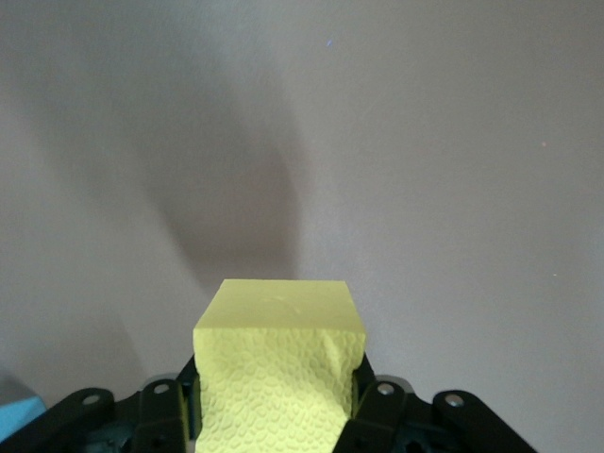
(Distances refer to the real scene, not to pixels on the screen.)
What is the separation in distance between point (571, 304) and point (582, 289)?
0.014m

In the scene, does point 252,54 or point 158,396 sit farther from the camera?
point 252,54

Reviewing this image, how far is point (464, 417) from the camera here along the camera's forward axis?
9.9cm

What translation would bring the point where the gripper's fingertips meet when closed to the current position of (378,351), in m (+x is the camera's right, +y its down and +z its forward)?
(0.065, 0.028, 0.106)

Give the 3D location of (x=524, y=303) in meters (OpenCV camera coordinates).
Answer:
(0.167, 0.055, 0.276)

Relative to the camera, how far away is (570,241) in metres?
0.267

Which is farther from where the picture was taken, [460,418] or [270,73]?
[270,73]

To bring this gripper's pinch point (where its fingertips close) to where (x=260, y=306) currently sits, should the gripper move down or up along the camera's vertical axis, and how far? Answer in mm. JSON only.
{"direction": "up", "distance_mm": 30}

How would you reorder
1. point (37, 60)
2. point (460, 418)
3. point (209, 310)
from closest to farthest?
point (460, 418), point (209, 310), point (37, 60)

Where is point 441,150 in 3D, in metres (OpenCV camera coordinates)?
(0.089, -0.052, 0.237)

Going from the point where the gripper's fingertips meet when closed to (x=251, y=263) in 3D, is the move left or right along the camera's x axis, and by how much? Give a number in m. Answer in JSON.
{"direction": "left", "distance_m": 0.025}

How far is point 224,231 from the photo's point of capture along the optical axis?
234 mm

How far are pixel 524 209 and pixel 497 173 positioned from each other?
35 millimetres

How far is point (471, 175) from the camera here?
24.4 cm

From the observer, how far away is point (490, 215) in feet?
0.832

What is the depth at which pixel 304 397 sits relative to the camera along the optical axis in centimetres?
13.7

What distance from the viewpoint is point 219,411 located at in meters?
0.134

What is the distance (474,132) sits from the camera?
0.779 ft

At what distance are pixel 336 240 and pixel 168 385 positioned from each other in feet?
0.491

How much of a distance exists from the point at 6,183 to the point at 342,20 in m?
0.217

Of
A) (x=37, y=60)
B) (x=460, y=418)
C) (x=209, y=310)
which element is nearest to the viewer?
(x=460, y=418)

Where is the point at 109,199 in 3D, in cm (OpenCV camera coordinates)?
(-11.9, -1.9, 22.0)

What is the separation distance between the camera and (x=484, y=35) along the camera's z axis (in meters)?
0.223

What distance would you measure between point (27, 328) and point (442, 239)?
28.1 centimetres

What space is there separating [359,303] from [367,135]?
115 millimetres

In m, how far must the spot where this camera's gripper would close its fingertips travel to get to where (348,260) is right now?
0.103

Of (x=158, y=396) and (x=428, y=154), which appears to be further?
(x=428, y=154)
